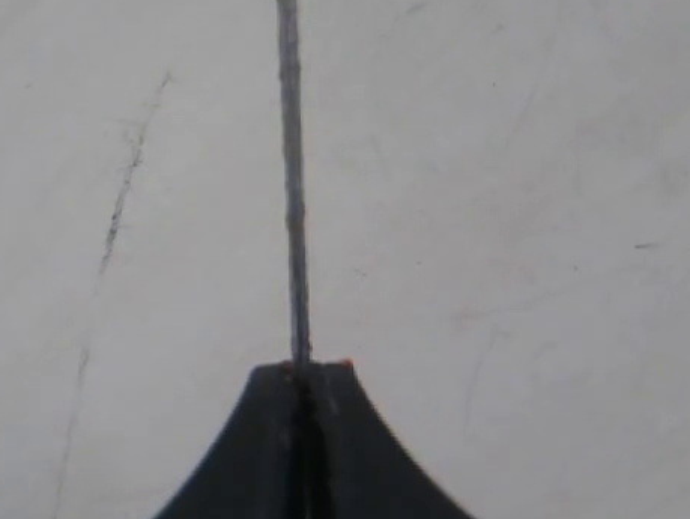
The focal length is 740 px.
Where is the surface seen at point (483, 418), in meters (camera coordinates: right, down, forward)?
(0.038, 0.044, 0.211)

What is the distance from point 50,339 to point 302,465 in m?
0.159

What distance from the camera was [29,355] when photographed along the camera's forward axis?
0.242 meters

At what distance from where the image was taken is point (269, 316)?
219 mm

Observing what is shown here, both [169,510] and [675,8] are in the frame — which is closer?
[169,510]

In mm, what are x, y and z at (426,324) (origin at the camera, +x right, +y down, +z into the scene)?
(22, 18, 209)

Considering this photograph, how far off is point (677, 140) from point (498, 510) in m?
0.109

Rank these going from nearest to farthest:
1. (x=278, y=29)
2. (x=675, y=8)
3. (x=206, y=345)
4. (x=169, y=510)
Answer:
1. (x=169, y=510)
2. (x=675, y=8)
3. (x=278, y=29)
4. (x=206, y=345)

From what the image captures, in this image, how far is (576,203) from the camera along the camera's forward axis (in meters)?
0.195

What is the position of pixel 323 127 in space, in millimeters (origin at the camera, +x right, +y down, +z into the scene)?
(-6, -37, 206)

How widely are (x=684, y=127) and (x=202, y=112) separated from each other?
0.127 metres

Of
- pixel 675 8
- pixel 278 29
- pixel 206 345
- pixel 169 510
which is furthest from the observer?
pixel 206 345

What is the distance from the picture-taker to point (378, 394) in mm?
216

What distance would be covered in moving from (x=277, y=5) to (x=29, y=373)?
0.475 ft

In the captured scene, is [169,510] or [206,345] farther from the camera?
[206,345]

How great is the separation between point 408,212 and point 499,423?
0.206ft

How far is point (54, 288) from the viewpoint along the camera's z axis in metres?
0.235

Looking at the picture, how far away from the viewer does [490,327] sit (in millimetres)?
205

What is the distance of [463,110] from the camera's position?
196mm

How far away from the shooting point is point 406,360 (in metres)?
0.212

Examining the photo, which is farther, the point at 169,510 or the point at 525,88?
the point at 525,88

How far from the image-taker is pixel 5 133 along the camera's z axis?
0.751 ft

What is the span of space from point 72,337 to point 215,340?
5.0 centimetres
